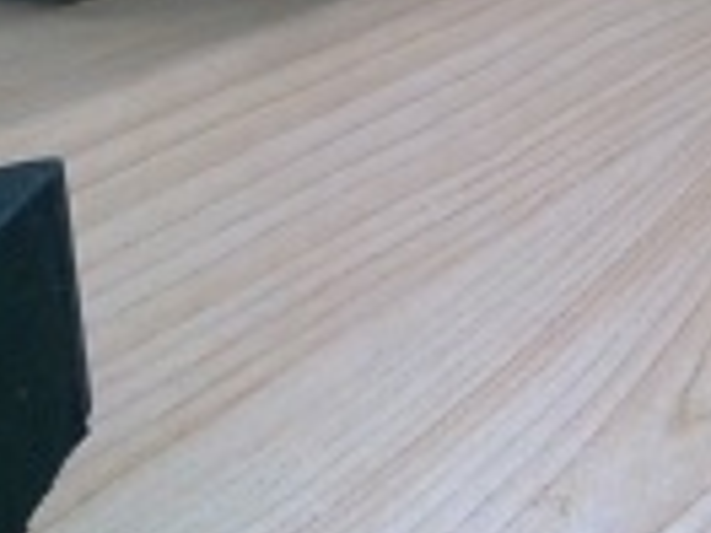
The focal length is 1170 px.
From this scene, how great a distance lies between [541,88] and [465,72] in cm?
2.1

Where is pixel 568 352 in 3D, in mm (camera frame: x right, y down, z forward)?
(44, 18, 241)

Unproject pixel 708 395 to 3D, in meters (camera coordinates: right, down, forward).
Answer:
(0.072, 0.026, 0.235)

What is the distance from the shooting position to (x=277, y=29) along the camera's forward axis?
322mm

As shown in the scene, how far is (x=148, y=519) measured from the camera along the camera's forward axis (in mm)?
203

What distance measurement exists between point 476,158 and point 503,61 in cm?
4.6

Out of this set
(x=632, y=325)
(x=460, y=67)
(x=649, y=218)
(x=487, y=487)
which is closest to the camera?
(x=487, y=487)

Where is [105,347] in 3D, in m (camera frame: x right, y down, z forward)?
(-0.047, 0.015, 0.231)

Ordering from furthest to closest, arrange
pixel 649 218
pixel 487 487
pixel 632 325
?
pixel 649 218
pixel 632 325
pixel 487 487

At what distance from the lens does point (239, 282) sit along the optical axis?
0.248 metres

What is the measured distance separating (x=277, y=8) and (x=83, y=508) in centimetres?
17.1

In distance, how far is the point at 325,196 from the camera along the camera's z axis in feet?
0.895

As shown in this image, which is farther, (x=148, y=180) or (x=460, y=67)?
(x=460, y=67)

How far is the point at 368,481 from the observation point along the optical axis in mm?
212

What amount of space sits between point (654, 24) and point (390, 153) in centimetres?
10.7

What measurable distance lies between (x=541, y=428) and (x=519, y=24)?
0.489 feet

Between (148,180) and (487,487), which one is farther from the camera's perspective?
(148,180)

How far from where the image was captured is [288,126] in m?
0.291

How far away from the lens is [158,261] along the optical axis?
0.251m

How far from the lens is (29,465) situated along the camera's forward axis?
92mm

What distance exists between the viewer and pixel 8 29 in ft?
1.018

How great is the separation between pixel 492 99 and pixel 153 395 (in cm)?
13.0

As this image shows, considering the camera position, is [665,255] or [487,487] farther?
[665,255]
